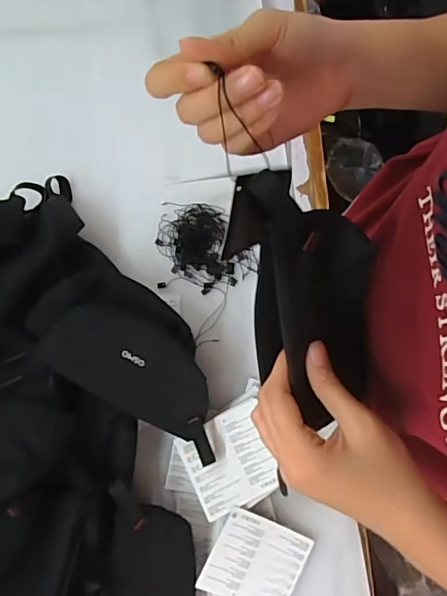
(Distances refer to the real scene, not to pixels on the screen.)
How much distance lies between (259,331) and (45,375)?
0.294m

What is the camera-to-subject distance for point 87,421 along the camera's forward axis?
51.5 cm

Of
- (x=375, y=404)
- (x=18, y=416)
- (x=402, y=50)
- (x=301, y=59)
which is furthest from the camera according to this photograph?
(x=18, y=416)

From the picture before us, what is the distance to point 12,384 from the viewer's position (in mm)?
521

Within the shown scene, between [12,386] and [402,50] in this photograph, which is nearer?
[402,50]

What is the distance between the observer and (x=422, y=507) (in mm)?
287

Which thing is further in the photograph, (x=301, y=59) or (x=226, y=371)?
(x=226, y=371)

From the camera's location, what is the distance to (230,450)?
0.550m

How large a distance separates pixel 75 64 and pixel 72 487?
21.61 inches

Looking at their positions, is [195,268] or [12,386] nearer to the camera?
[12,386]

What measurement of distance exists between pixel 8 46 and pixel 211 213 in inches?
15.52

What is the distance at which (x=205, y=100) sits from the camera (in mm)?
211

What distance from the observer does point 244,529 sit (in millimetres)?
548

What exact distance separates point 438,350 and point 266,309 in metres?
0.105

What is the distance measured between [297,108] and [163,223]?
1.202ft

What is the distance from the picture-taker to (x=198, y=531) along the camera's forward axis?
57.3 centimetres

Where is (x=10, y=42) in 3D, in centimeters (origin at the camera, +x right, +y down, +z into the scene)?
(-30.9, -37.0, 63.8)

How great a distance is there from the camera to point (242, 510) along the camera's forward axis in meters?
0.545

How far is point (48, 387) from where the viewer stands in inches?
20.24

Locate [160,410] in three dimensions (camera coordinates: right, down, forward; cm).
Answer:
(-6.7, 11.5, 53.3)

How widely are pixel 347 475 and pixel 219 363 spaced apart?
1.008ft

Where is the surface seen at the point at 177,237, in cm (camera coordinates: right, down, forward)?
(-5.8, -8.0, 59.4)

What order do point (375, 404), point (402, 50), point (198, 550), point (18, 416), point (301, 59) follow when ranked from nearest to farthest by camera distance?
point (301, 59) < point (402, 50) < point (375, 404) < point (18, 416) < point (198, 550)
